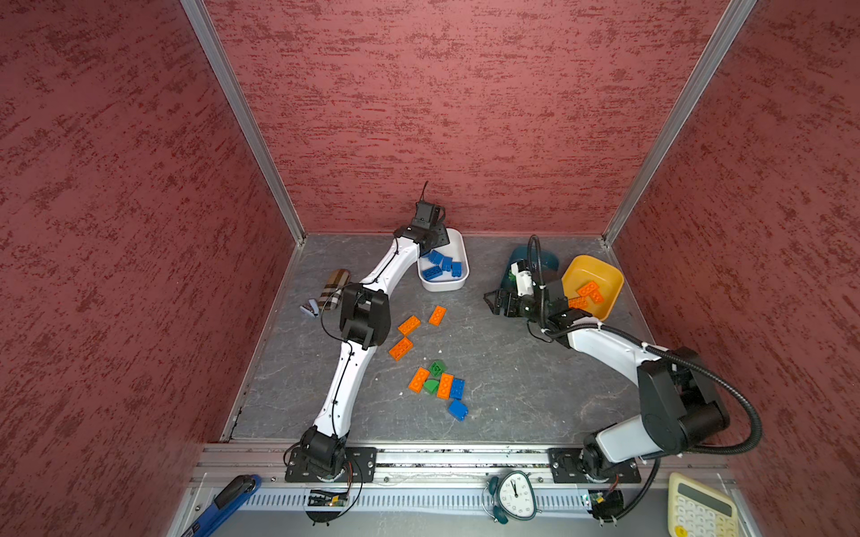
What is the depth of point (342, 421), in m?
0.67
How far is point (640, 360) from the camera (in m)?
0.49
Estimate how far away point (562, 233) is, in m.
1.27
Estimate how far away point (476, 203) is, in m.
1.15
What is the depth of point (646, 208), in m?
1.06
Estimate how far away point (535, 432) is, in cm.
80.9
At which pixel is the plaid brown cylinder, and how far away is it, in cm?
(341, 278), 106.9 cm
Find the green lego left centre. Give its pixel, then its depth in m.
(437, 368), 0.887 m
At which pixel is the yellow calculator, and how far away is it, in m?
(696, 509), 0.688 m
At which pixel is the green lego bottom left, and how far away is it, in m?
(431, 385), 0.855 m
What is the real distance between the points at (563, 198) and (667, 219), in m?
0.31
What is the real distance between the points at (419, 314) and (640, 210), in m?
0.82
